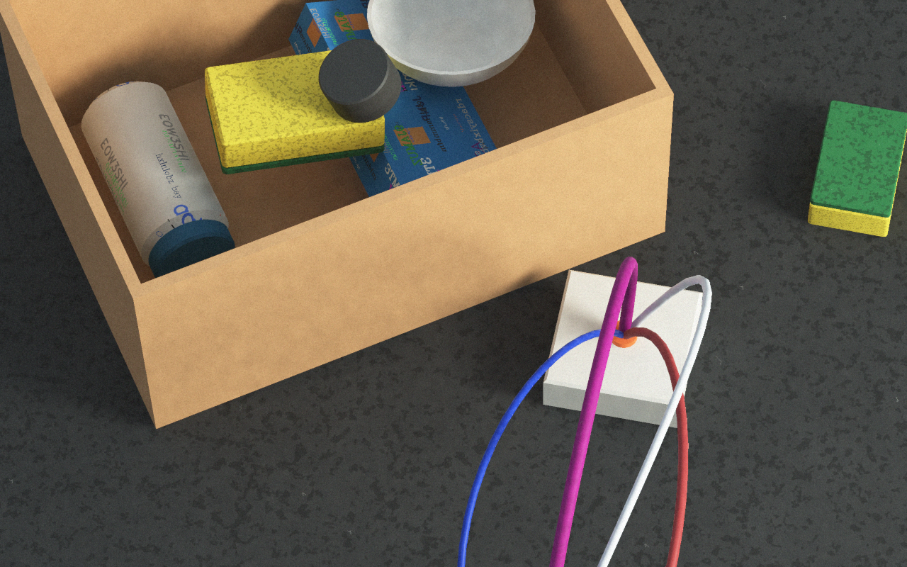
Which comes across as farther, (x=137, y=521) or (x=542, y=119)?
(x=542, y=119)

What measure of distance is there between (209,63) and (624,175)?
1.094 feet

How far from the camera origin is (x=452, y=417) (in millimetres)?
2446

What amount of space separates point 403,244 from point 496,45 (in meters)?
0.221

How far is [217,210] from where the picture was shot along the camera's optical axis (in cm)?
247.1

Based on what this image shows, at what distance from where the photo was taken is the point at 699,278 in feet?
7.580

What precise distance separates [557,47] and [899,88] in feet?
0.805

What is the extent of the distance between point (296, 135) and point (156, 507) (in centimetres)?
26.6

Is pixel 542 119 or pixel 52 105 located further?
pixel 542 119

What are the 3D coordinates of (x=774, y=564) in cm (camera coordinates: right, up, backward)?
(21.1, -18.5, -238.5)

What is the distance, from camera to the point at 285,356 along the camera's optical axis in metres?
2.439

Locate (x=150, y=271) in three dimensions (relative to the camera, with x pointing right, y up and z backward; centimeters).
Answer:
(-20.9, 0.8, -250.6)

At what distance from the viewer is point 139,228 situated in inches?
97.14

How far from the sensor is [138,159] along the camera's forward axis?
2.479m

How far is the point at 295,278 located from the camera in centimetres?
236.2

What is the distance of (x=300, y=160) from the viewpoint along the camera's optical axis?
8.044ft
